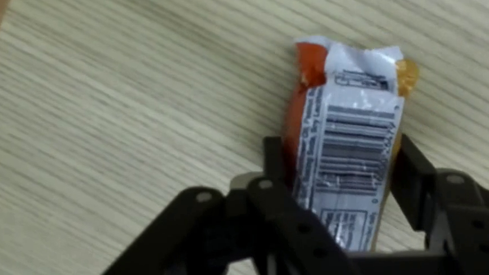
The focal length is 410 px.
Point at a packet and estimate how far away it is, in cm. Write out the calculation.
Pixel: (356, 83)
Endpoints: (283, 136), (397, 152)
Apparent size = sqrt((397 - 283)^2 + (152 - 136)^2) = 115 px
Physical size: about 4.2 cm
Depth = focal length * physical size / apparent size = 410 * 4.2 / 115 = 15.0 cm
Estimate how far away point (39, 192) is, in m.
0.187
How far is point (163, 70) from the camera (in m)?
0.170
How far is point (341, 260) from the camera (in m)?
0.083
